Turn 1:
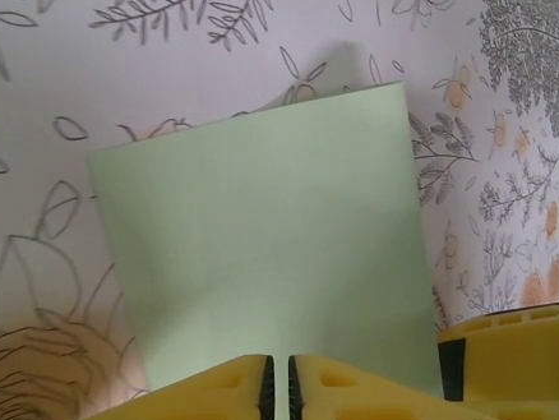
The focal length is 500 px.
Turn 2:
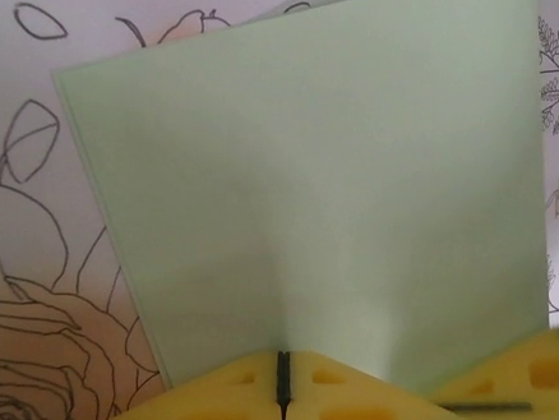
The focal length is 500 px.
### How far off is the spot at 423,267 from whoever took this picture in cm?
That's 11.5 cm.

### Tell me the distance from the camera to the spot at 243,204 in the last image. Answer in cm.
It's 8.3 cm away.

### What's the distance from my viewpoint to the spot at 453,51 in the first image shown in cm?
Estimated at 19.3 cm.

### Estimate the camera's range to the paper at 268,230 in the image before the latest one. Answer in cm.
It's 12.4 cm away.

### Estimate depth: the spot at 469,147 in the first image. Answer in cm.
I'd say 20.6 cm.

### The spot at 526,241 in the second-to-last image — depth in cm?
It's 26.1 cm away.

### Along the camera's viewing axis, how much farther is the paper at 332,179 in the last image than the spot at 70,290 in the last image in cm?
2.4 cm, approximately.

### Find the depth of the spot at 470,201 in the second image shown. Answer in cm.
I'd say 12.2 cm.

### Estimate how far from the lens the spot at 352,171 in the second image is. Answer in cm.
9.5 cm from the camera.

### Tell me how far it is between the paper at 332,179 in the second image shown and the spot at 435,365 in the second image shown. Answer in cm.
I'd say 6.5 cm.

